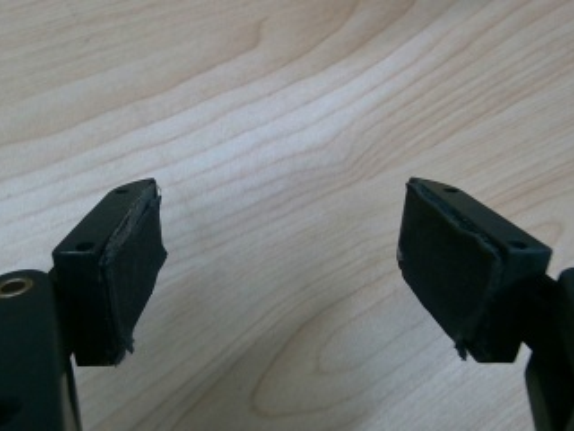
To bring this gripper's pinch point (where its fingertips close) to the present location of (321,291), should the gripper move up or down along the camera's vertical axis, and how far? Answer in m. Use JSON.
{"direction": "down", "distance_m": 0.029}

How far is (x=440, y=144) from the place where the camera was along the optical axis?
15.6cm

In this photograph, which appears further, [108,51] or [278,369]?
[108,51]

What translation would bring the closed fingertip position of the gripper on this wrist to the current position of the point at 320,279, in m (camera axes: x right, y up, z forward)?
(0.015, -0.025, 0.019)

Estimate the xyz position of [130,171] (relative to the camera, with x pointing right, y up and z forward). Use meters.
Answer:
(-0.054, 0.015, 0.130)

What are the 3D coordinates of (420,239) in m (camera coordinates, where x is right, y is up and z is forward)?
(0.032, -0.006, 0.098)

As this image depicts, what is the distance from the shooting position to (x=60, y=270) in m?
0.07

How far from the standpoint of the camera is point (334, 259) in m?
0.13

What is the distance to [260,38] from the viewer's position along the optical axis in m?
0.16

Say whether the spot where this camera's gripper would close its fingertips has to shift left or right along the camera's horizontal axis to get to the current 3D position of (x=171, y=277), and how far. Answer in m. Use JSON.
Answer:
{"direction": "left", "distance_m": 0.032}

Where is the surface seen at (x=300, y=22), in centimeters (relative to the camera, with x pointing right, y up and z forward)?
(0.6, 8.4, 17.1)

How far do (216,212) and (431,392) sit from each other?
0.281 feet

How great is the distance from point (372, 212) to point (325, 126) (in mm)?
38

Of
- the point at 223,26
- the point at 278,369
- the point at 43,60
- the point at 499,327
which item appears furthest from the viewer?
the point at 223,26

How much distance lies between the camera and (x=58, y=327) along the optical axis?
5.9cm

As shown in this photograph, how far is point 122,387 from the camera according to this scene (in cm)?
10.5

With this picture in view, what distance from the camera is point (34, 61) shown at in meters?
0.14

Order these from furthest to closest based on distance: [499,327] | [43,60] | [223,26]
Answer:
[223,26] > [43,60] > [499,327]

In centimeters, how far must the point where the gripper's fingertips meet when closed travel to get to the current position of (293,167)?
3.6

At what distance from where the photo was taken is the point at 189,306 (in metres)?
0.12

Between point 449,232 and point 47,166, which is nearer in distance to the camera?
point 449,232

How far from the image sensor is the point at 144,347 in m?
0.11

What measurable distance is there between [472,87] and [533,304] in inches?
4.84

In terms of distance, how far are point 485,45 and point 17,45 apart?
0.652 ft

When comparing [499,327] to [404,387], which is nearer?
[499,327]

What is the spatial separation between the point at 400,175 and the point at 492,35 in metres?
0.09

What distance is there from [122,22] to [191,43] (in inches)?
1.19
